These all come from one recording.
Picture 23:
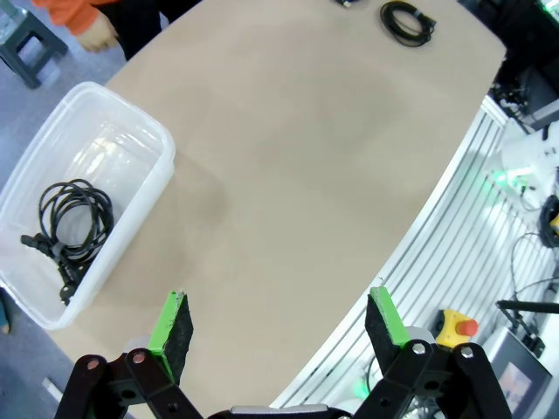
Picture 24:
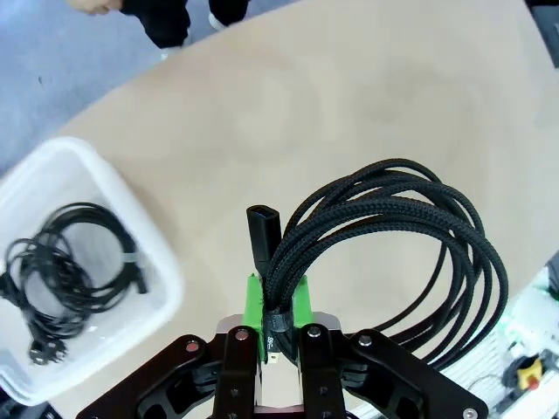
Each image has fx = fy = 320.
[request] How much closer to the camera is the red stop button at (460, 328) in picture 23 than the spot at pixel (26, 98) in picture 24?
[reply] 50.2cm
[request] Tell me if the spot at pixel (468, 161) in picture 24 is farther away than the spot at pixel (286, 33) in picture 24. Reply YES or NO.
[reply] YES
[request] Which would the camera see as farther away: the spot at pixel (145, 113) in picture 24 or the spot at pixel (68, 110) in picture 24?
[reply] the spot at pixel (68, 110) in picture 24
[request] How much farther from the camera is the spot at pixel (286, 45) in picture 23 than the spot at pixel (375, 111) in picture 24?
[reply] 15.2cm
